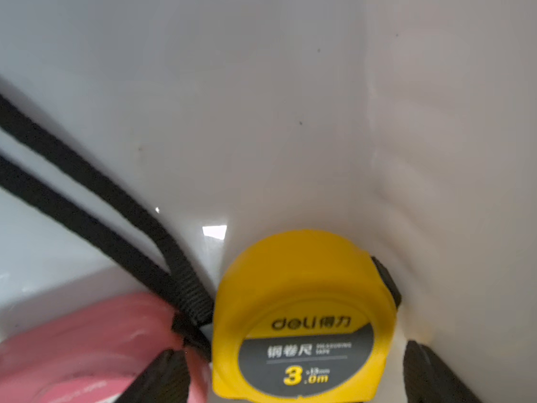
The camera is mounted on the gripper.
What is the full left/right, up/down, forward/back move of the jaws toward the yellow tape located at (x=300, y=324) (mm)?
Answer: 1 mm to the right / 19 mm up / 4 mm back
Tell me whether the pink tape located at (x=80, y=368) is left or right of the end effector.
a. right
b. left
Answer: b.
